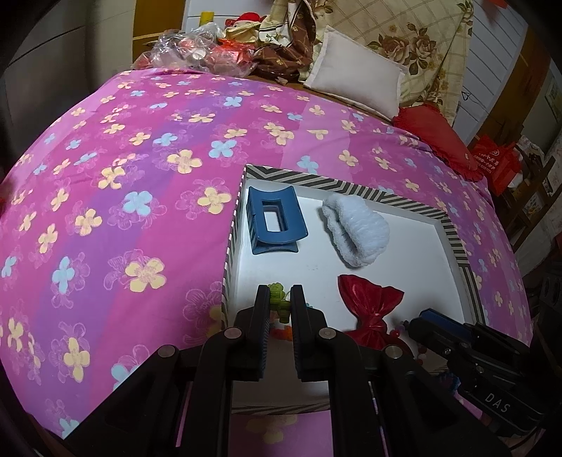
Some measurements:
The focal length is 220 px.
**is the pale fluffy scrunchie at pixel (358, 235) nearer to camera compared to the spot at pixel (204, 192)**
yes

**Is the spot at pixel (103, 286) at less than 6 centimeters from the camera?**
no

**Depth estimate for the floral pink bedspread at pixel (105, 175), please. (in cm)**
21.5 centimeters

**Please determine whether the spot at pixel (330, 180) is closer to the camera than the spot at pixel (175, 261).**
no

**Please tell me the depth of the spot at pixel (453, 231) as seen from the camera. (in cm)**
26.6 centimeters

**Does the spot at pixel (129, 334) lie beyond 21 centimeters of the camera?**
no

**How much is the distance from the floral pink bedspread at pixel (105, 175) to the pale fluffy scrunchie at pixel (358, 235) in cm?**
32.5 centimeters

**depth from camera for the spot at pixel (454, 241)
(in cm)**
26.1 centimeters

